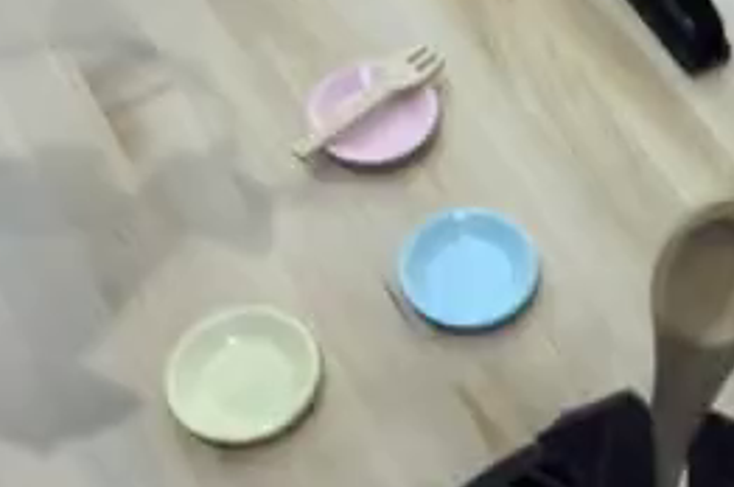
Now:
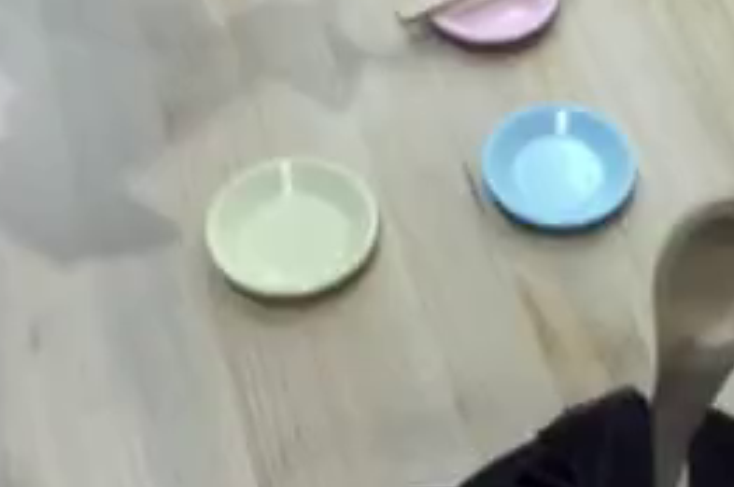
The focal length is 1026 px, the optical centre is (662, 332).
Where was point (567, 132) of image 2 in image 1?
[469, 234]
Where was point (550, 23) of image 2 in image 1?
[435, 133]
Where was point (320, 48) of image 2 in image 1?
[231, 198]
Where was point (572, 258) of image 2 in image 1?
[497, 352]
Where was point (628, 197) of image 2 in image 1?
[536, 284]
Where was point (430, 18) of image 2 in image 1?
[325, 149]
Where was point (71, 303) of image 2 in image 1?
[60, 485]
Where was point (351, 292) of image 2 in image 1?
[309, 423]
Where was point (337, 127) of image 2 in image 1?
[263, 270]
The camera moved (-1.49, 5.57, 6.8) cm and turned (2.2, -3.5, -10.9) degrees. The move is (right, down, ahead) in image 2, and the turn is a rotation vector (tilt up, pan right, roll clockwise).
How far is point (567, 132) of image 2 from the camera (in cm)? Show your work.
In image 1: (469, 234)
Lens distortion: small
Without the rotation = (469, 234) rotated by (-2.2, 3.5, 10.9) degrees = (551, 246)
Shift in y = 246 - 132 = 114 px
Pixels from centre = 246 - 332 = -86 px
Depth = (focal length · move down - pixels from centre · move ahead) / shift = (1026 · 5.57 - (-86) · 6.8) / 114 = (5714.82 - (-584.8)) / 114 = 6299.62 / 114 = 55.3 cm
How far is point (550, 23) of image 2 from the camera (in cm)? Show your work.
In image 1: (435, 133)
Lens distortion: small
Without the rotation = (435, 133) rotated by (-2.2, 3.5, 10.9) degrees = (538, 143)
Shift in y = 143 - 23 = 120 px
Pixels from centre = 143 - 332 = -189 px
Depth = (focal length · move down - pixels from centre · move ahead) / shift = (1026 · 5.57 - (-189) · 6.8) / 120 = (5714.82 - (-1285.2)) / 120 = 7000.02 / 120 = 58.3 cm
